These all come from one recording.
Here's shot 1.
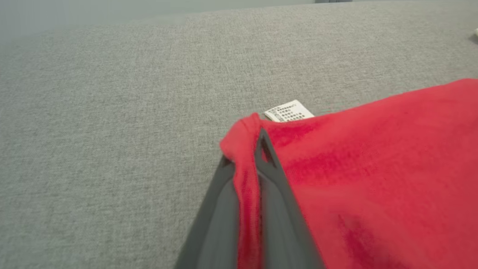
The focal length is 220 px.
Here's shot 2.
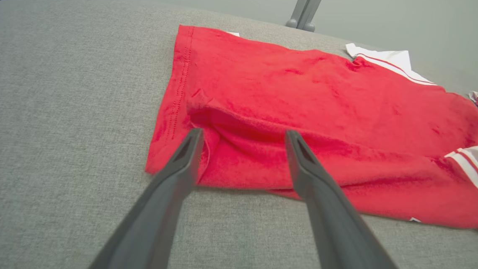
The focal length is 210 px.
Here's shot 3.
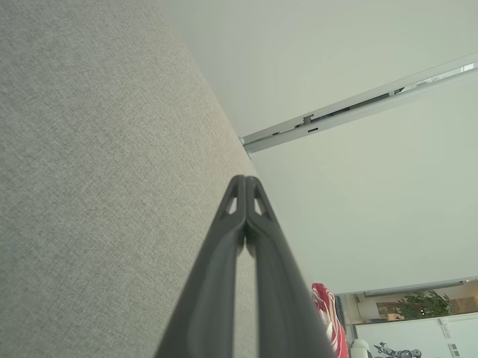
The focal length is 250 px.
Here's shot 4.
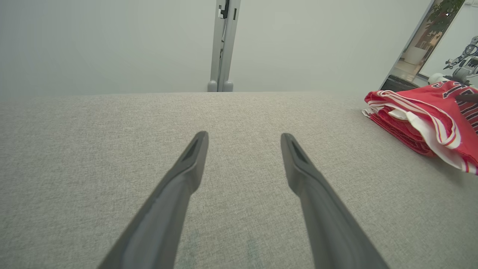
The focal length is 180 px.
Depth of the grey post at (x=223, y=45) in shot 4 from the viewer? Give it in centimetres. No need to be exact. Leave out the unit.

67

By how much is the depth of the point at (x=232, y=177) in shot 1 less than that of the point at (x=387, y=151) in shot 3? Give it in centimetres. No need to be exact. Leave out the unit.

75

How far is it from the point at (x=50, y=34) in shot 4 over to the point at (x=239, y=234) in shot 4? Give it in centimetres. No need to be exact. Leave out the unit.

70

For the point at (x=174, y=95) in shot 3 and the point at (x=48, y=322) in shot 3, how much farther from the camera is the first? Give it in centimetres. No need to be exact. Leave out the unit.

16

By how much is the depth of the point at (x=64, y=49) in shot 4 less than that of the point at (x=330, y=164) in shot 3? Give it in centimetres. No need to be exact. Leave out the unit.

39

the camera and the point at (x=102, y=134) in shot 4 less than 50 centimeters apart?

yep

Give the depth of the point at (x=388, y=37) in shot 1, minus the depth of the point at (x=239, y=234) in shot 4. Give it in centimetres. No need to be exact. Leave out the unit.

4

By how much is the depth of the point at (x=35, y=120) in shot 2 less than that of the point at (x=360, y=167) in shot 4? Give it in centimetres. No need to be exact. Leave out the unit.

8

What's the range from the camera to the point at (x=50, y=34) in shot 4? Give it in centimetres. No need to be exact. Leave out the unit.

47

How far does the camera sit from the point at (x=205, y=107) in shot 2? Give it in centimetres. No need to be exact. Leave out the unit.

16

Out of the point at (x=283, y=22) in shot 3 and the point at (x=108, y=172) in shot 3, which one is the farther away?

point at (x=283, y=22) in shot 3

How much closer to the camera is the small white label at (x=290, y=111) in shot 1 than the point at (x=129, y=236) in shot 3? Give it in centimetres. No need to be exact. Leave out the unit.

5

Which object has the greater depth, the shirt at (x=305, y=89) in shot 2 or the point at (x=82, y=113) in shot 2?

shirt at (x=305, y=89) in shot 2

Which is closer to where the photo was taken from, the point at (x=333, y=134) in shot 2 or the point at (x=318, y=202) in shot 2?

point at (x=318, y=202) in shot 2

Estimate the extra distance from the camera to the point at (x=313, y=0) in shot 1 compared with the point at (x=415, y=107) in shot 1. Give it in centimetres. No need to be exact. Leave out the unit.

46

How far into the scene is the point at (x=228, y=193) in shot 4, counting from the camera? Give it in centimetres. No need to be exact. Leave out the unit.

18

